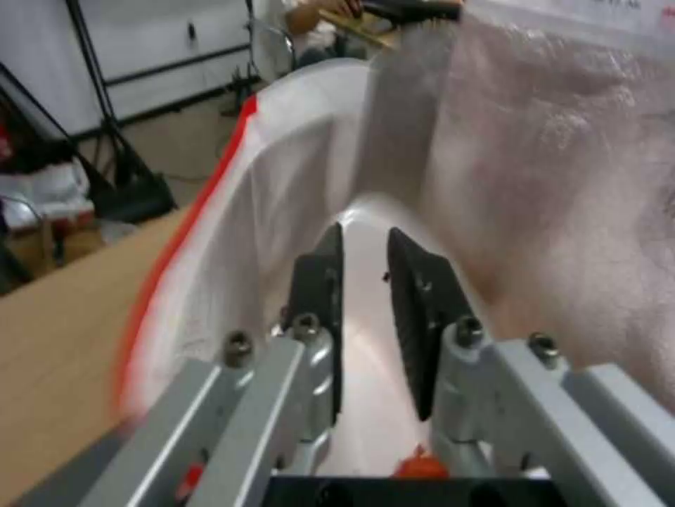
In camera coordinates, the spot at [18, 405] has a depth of 38 cm.
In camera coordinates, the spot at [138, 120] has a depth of 254 cm.
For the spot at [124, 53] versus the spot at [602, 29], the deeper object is the spot at [124, 53].
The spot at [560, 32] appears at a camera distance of 24 cm.
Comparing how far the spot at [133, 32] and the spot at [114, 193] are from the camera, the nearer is the spot at [114, 193].
